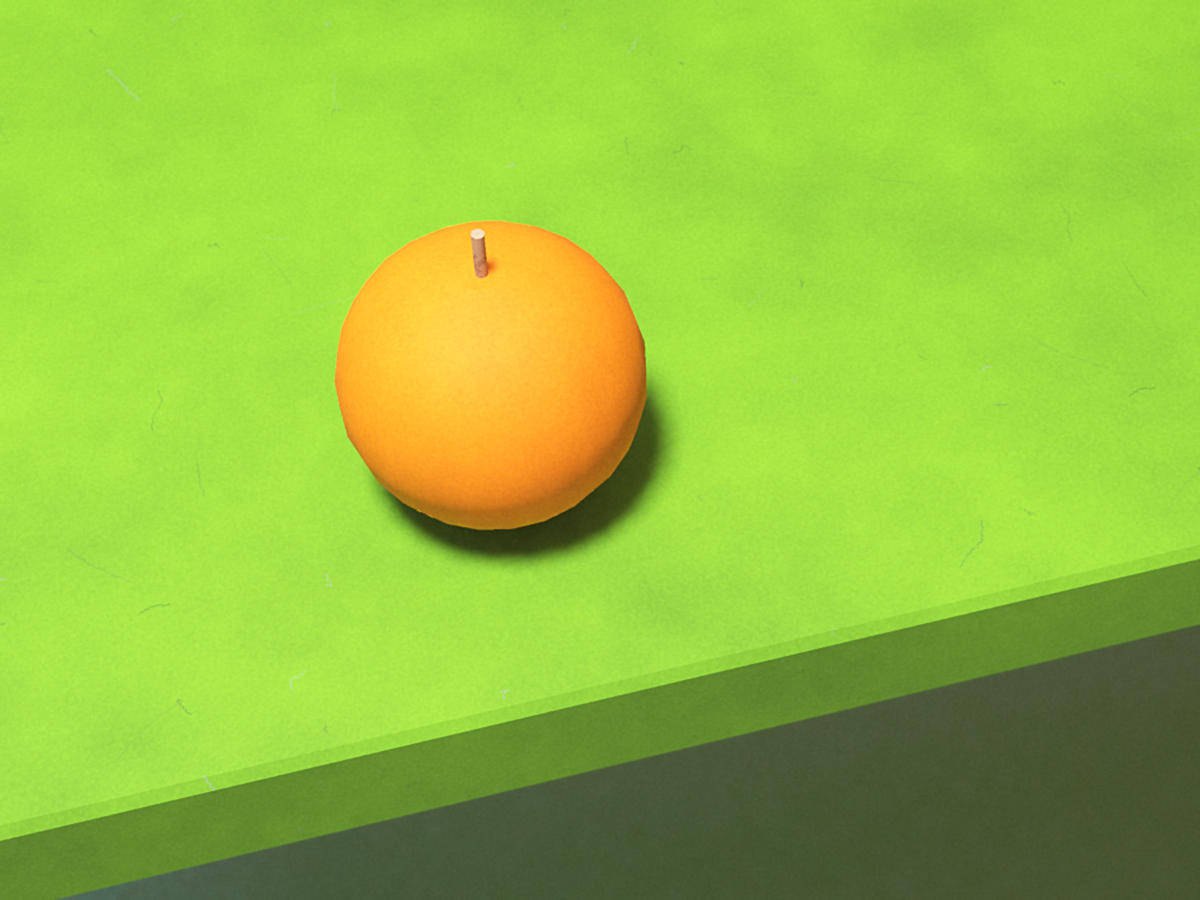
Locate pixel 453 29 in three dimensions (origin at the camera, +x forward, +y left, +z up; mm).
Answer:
(476, 38, 109)

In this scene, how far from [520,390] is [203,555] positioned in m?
0.082

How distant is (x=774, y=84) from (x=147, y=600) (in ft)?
0.668

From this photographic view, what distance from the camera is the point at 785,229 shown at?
1.399ft

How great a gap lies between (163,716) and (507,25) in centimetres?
21.4

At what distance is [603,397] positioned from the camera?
342mm

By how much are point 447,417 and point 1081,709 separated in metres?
0.808

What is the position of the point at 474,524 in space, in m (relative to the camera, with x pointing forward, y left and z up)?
(0.353, 0.024, -0.014)

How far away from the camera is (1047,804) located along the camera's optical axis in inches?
40.42

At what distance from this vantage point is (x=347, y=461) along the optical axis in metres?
0.386

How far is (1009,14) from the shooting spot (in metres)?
0.475

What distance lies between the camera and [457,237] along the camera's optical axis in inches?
13.74

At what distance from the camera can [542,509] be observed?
351 mm

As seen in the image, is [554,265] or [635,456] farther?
[635,456]

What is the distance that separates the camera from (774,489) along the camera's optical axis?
0.378 metres

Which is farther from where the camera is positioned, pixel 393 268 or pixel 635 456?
pixel 635 456

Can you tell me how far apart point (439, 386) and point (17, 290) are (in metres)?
0.137

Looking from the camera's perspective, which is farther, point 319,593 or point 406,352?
point 319,593

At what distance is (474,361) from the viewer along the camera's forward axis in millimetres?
333

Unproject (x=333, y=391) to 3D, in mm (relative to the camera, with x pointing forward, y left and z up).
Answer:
(398, 58, 13)

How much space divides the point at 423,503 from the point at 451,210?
10.6 centimetres
